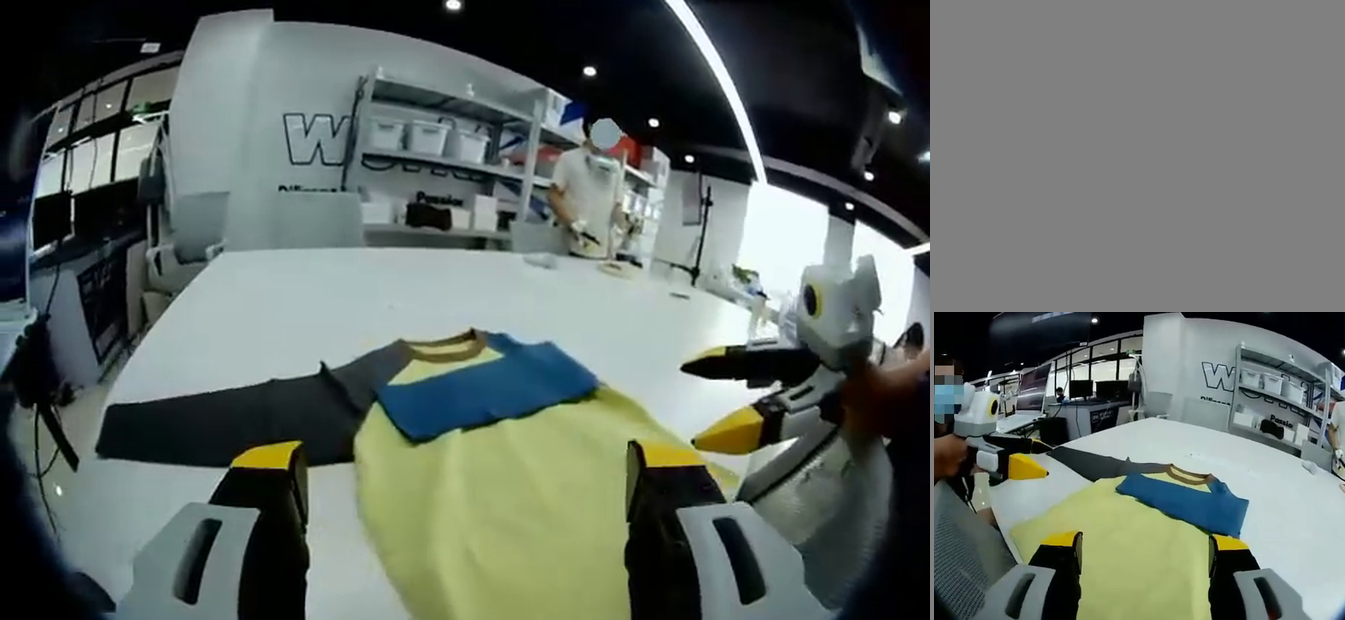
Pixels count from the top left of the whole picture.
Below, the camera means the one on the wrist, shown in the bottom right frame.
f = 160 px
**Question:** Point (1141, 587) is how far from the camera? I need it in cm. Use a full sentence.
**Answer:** Looking through the camera, point (1141, 587) is about 16.3 cm away.

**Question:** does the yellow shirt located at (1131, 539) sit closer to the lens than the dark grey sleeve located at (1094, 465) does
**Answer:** yes

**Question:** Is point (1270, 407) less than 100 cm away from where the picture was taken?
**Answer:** no

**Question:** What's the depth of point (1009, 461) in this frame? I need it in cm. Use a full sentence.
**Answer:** Point (1009, 461) appears at a camera distance of 14.2 cm.

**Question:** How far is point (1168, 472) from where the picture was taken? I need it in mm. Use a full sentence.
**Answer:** Along the camera's viewing axis, point (1168, 472) is 434 mm out.

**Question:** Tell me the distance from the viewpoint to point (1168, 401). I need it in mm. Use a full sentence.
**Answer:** Along the camera's viewing axis, point (1168, 401) is 2201 mm out.

